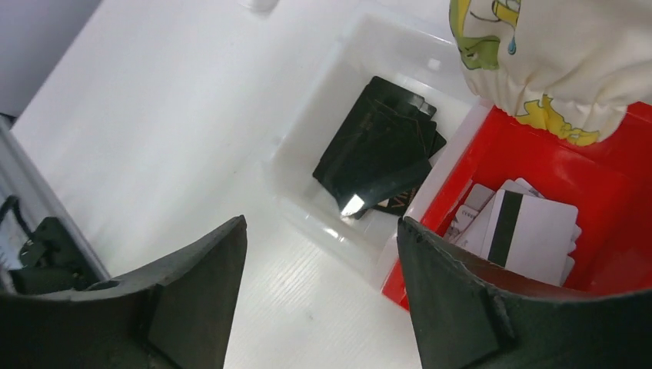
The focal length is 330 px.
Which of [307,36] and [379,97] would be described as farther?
[307,36]

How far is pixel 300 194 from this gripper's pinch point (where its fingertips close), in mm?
156

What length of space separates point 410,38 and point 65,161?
44.8cm

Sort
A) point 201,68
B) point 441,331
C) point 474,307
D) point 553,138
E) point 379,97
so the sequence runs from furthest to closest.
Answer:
point 201,68, point 379,97, point 553,138, point 441,331, point 474,307

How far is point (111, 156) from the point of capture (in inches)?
15.92

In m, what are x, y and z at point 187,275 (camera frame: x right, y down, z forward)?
(-0.035, 0.023, 0.085)

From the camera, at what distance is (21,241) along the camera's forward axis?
0.421 meters

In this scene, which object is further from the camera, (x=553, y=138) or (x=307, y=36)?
(x=307, y=36)

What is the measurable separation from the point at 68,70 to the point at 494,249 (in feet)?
1.857

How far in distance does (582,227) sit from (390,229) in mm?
138

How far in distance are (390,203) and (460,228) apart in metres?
0.058

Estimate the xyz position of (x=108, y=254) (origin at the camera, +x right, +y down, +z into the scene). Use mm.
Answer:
(-251, 80, 382)

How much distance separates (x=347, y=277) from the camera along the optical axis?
11.49 inches

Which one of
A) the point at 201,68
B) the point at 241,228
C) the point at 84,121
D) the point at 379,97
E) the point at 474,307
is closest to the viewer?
the point at 474,307

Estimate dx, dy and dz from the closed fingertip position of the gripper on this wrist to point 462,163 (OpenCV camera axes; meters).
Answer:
(0.087, -0.031, 0.054)

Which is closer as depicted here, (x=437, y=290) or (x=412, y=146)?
(x=437, y=290)

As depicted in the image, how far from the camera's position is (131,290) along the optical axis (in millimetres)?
68

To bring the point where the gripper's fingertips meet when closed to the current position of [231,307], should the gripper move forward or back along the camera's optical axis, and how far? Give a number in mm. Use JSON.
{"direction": "back", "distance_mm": 26}

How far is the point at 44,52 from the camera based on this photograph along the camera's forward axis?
483mm

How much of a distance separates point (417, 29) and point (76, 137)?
0.439 metres

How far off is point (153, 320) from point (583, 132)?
17.4 cm

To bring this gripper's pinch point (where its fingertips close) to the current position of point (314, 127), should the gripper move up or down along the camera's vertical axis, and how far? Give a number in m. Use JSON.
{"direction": "up", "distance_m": 0.064}

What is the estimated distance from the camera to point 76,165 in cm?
42.1

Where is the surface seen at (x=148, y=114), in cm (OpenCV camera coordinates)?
(-21.1, -8.6, 39.6)

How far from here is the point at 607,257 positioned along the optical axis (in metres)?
0.216

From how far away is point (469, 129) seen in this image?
20.7 cm

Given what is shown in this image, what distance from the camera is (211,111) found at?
0.366m
